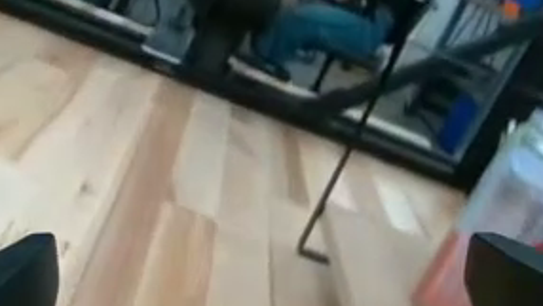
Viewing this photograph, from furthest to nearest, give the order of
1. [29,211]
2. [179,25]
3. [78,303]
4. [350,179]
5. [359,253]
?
[179,25] → [350,179] → [359,253] → [29,211] → [78,303]

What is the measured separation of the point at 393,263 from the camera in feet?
1.450

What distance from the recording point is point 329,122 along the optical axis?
2.653 feet

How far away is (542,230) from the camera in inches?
13.71

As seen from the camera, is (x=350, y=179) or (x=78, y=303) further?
(x=350, y=179)

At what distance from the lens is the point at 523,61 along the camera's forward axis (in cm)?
84.4

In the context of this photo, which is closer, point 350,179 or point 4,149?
point 4,149

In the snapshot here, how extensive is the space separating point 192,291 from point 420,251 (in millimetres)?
184

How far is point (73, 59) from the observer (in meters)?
0.680

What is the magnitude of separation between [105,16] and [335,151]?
356mm

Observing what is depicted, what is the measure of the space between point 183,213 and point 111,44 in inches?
14.12

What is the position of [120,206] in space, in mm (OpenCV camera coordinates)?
(-111, 39, 441)

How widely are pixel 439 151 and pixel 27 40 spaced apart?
568 mm

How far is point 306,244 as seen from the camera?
513 millimetres

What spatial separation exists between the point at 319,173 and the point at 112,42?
306mm

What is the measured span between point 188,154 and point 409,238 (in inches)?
8.44

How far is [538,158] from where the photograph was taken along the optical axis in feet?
1.152

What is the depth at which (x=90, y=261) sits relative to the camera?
37.1 centimetres

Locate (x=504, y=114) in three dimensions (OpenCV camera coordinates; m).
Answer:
(0.310, -0.051, 0.864)

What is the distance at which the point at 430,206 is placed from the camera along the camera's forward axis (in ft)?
2.402

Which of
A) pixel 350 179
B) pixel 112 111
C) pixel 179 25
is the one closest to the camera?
pixel 112 111

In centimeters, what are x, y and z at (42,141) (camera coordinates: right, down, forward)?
(-18.6, -0.9, 48.1)

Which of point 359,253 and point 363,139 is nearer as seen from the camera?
point 359,253
